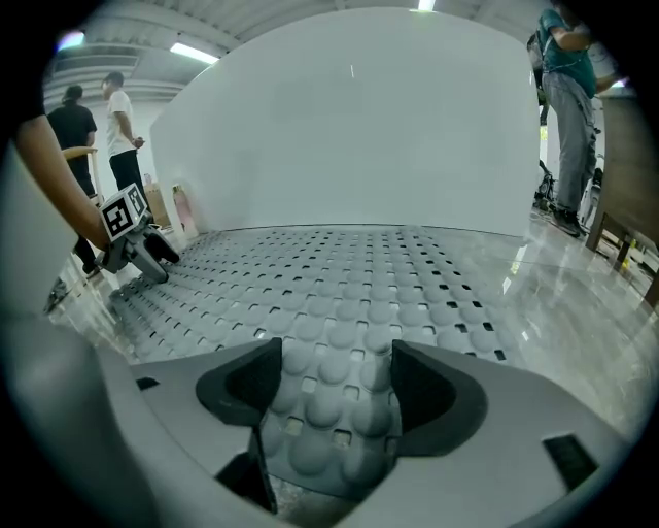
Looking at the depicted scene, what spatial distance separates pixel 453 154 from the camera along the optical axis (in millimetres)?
250

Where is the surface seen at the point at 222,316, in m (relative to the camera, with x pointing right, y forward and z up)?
(-0.103, 0.125, -0.051)

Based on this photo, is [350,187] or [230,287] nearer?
[230,287]

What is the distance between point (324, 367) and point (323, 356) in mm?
15

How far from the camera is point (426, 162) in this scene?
277 mm

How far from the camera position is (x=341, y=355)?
0.106m

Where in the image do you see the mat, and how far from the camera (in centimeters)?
(339, 277), 15.1 centimeters

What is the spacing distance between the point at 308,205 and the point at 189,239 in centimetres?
48.1

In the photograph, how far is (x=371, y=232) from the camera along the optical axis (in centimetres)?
33.1

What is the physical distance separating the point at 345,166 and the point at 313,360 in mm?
368

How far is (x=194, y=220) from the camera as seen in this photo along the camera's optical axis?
488 mm

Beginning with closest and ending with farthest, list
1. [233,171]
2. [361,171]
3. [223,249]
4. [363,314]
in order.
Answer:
[363,314]
[223,249]
[361,171]
[233,171]

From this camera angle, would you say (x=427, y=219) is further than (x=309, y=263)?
Yes

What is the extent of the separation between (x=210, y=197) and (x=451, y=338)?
0.673 m

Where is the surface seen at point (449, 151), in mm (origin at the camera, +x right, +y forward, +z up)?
(258, 250, 245)

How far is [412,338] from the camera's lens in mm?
110

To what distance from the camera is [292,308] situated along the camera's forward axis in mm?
128

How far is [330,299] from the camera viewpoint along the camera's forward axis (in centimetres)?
13.3
